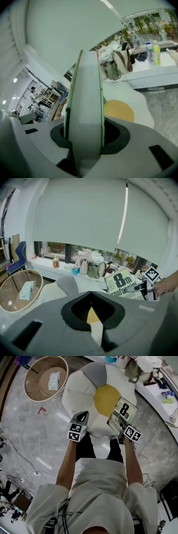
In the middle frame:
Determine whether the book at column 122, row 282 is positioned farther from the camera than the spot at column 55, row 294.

No

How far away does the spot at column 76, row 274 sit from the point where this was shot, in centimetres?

78.6 centimetres

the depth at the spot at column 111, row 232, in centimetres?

68.4 centimetres

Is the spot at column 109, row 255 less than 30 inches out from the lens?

No

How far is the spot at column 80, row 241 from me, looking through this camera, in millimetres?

778 millimetres

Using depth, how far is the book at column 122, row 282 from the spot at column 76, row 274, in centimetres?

65.2 centimetres

